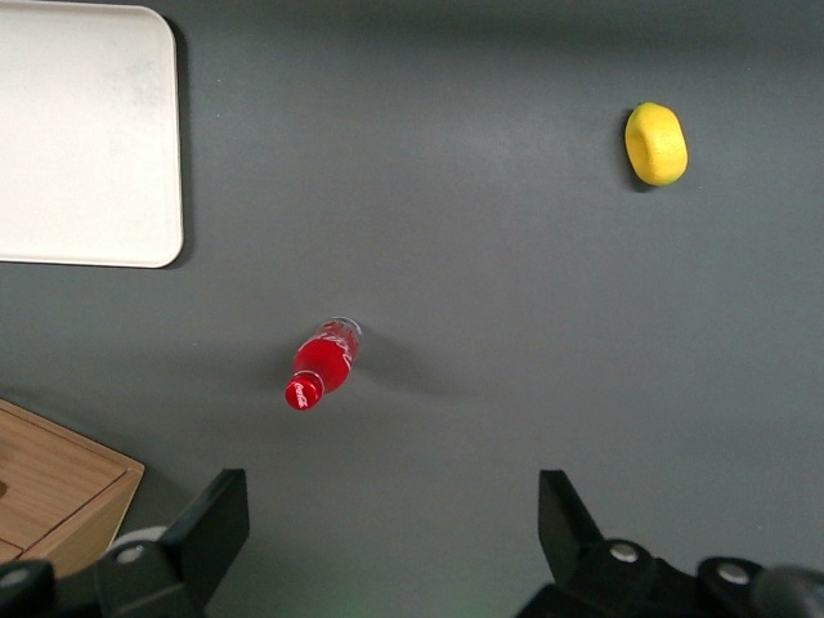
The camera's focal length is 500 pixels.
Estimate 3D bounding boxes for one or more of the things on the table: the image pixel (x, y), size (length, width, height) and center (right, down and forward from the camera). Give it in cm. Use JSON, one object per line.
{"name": "red soda bottle", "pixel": [323, 362], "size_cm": [4.8, 4.3, 17.1], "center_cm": [-8.0, 4.1, 48.8]}
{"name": "yellow lemon", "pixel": [655, 146], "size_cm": [8.0, 4.6, 5.7], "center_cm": [24.3, -16.7, 50.3]}

